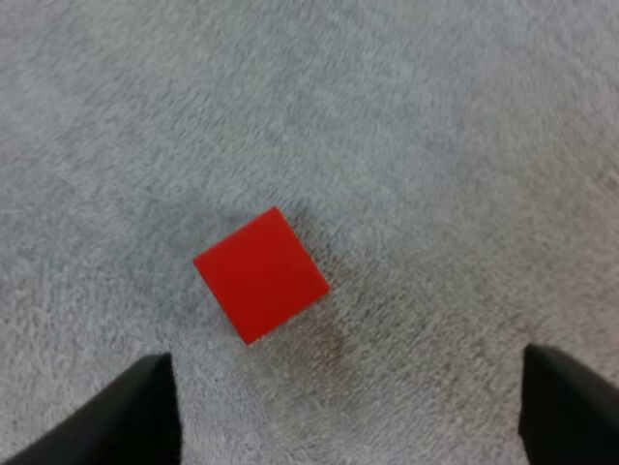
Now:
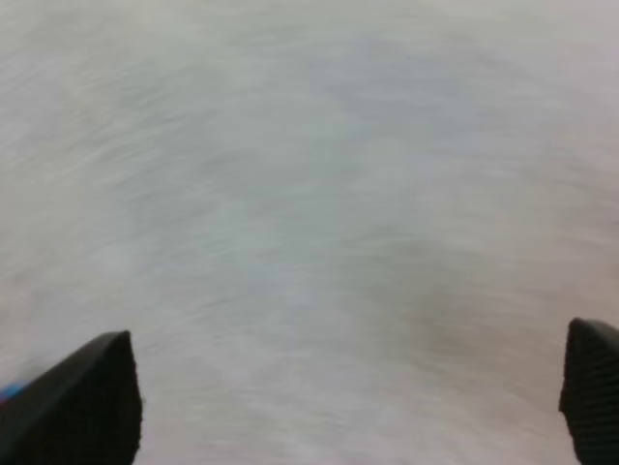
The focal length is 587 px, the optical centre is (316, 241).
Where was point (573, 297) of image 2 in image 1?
[451, 47]
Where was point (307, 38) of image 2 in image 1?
out of view
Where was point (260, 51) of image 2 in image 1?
out of view
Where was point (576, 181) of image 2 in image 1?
out of view
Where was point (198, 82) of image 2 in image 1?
out of view
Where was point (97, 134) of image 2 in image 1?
out of view
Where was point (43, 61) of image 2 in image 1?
out of view
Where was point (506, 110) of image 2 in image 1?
out of view
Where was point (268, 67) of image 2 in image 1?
out of view
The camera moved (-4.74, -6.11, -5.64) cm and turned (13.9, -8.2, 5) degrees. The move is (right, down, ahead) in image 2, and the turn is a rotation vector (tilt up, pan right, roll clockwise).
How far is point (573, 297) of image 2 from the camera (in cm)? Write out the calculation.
Match in image 1: (451, 47)
Lens distortion: small
With the camera's turn undone = (451, 47) rotated by (-13.9, 8.2, -5) degrees = (522, 177)
Parallax in y = 177 - 297 = -120 px
Pixels from centre = 177 - 241 = -64 px
Depth = (focal length · move down - pixels from centre · move ahead) / parallax = (587 · (-6.11) - (-64) · (-5.64)) / (-120) = (-3586.57 - 360.96) / (-120) = -3947.53 / (-120) = 32.9 cm
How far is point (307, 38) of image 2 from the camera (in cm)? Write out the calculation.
Match in image 1: out of view, so can't triangulate
Estimated depth ≈ 41.3 cm
